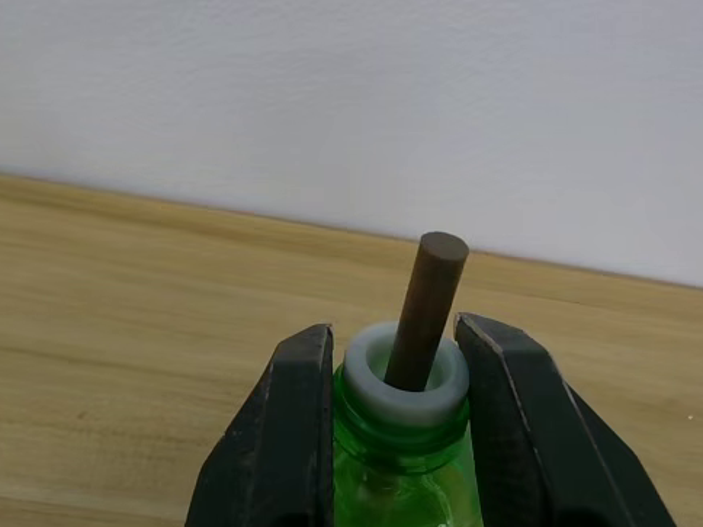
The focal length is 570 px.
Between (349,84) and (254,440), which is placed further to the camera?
(349,84)

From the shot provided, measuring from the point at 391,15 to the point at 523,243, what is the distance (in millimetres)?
124

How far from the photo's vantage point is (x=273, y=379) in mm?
76

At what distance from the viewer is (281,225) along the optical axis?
26.4 cm

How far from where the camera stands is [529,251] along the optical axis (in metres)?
0.275

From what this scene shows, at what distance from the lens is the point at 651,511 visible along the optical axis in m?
0.060

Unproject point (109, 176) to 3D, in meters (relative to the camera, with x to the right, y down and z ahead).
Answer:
(-0.110, -0.039, 0.257)

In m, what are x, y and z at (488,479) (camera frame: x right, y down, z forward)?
(0.020, 0.031, 0.081)

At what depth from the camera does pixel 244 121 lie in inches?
9.31

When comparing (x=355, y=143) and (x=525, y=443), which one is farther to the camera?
(x=355, y=143)

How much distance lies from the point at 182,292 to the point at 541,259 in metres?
0.168

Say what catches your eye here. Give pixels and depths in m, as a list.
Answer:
- liquid bottle [405,511]: 0.089 m

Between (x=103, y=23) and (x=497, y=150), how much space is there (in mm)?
164

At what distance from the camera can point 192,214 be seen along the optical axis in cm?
26.0

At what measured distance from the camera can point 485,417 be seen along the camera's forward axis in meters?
0.082

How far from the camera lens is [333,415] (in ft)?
0.267

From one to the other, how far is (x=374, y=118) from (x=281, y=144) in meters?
0.041

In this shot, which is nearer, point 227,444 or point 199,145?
point 227,444
